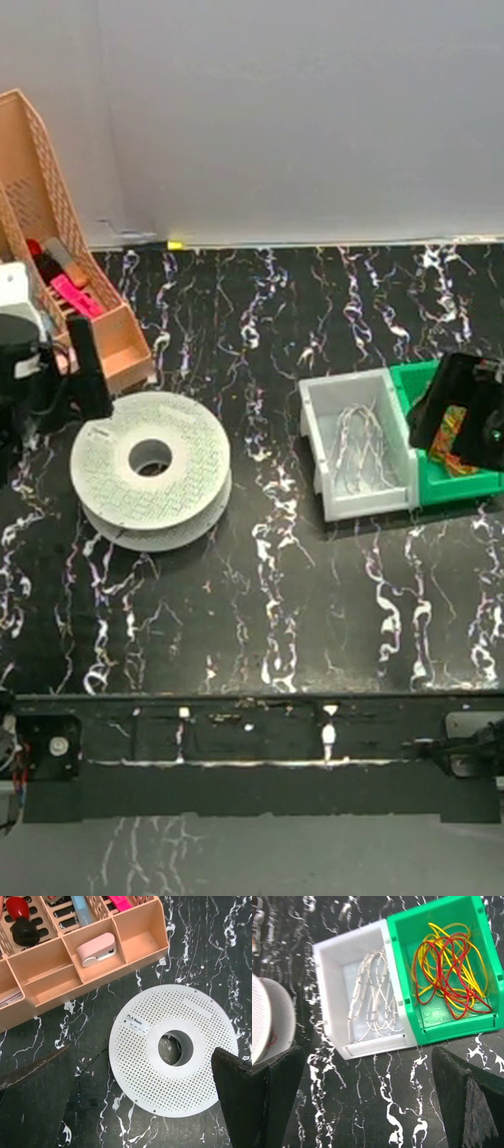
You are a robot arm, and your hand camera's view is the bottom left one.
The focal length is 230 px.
Sideways move to line up with the white spool located at column 200, row 1022, please.
Answer:
3.4 inches to the right
Please estimate how far the white spool located at column 200, row 1022 lies ahead of the gripper tips along its pointing axis.
Answer:
5.7 inches
